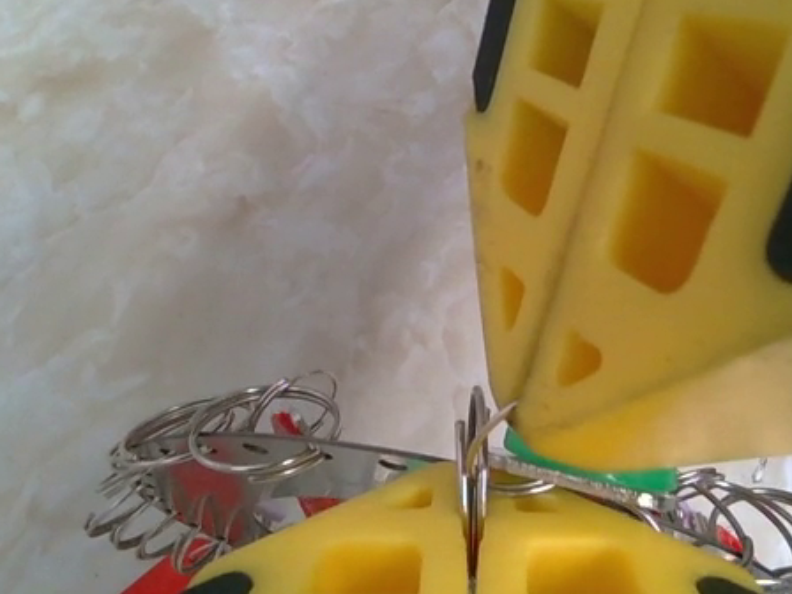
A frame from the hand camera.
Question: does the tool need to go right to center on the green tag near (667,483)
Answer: Yes.

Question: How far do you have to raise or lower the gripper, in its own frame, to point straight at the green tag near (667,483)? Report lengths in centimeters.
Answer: 0.9 cm up.

